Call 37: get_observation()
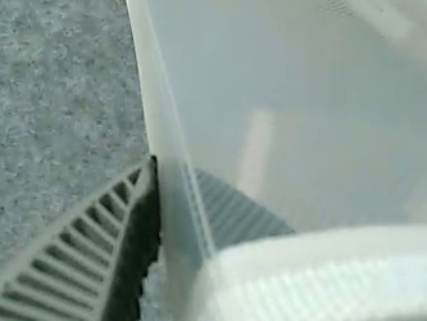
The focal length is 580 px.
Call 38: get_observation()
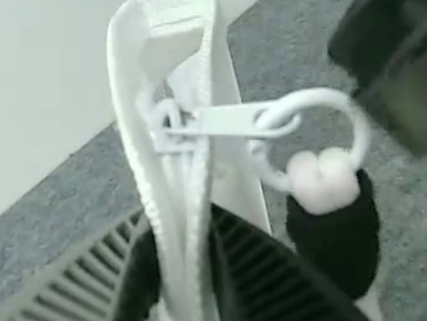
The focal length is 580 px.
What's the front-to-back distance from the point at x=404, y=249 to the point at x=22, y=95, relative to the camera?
About 24.7 centimeters further away.
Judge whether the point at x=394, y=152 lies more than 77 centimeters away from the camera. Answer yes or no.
No.
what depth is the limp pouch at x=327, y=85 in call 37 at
19.5 centimeters.
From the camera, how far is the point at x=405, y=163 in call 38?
32.9 centimeters from the camera.
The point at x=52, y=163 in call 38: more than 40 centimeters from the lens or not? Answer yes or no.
Yes.
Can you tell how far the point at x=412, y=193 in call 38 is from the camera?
It's roughly 31.5 centimeters from the lens.
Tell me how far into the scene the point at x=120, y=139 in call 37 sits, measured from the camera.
Looks like 26.7 centimeters.
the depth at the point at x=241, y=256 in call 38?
That's 11.0 centimeters.
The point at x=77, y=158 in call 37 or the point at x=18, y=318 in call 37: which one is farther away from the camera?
The farther one is the point at x=77, y=158 in call 37.
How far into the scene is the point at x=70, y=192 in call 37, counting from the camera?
Maybe 26.6 centimeters.
